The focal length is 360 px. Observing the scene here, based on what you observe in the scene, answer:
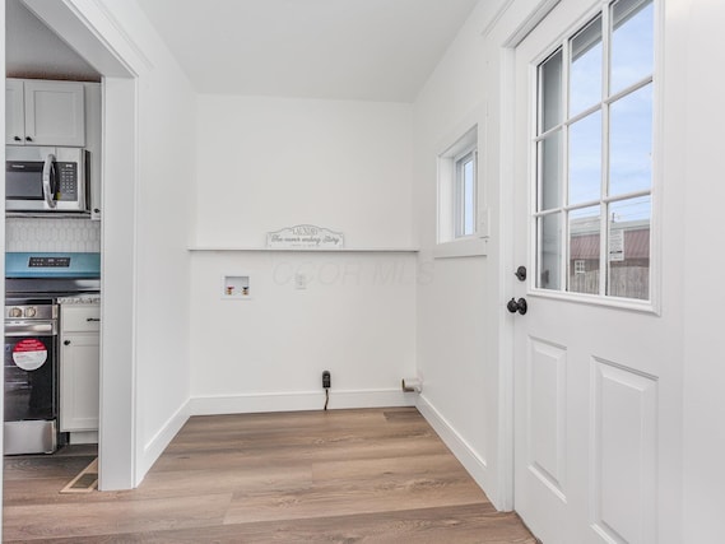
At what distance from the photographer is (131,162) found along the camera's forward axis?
1.71 metres

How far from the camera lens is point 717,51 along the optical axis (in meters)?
0.76

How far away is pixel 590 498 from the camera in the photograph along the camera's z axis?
1155 millimetres

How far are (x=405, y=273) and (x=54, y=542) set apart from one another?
2.37m

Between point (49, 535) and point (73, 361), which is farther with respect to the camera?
point (73, 361)

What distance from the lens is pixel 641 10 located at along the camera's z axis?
3.32 feet

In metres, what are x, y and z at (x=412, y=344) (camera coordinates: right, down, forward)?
(0.39, 0.57, 2.86)

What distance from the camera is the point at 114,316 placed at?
1.69 metres

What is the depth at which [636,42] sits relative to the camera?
102 centimetres

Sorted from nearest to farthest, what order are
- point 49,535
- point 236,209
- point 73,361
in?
point 49,535
point 73,361
point 236,209

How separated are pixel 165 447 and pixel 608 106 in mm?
2660

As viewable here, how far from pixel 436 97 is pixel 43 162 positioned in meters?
2.45

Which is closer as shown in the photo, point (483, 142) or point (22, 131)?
point (483, 142)

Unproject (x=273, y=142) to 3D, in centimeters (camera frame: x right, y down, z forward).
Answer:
(-68, -99, 272)

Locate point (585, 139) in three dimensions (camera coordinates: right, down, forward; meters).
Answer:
(0.74, -0.44, 1.23)

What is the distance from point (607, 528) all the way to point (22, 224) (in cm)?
333

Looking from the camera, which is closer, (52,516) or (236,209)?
(52,516)

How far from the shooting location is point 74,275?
2195 millimetres

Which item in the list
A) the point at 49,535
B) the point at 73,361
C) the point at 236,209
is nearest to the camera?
the point at 49,535

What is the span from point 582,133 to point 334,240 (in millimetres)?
1817

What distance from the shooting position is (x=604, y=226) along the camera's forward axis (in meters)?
1.14

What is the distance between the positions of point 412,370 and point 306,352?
2.75ft

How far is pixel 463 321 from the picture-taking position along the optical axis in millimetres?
1975
